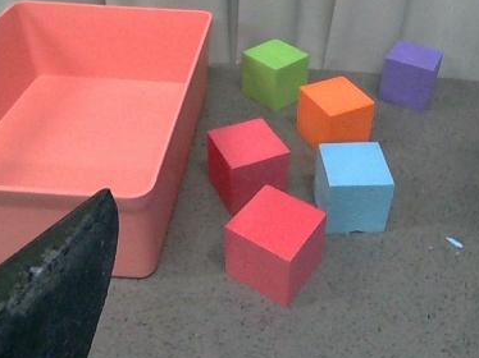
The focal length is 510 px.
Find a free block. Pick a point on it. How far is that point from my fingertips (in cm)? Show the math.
Where the fingertips would meet: at (324, 223), depth ≈ 10.2 cm
Free block: at (276, 237), depth ≈ 38.8 cm
Ahead = object depth − fingertip depth = 38.8 − 10.2 = 28.6 cm
Right of the fingertips ≈ -1.2 cm
Down from the fingertips ≈ 7.1 cm
Distance = √(ahead² + right² + down²) = √(28.6² + (-1.2)² + 7.1²) = 29.5 cm
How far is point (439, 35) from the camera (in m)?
0.699
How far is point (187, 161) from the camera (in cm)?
53.7
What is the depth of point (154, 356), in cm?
36.6
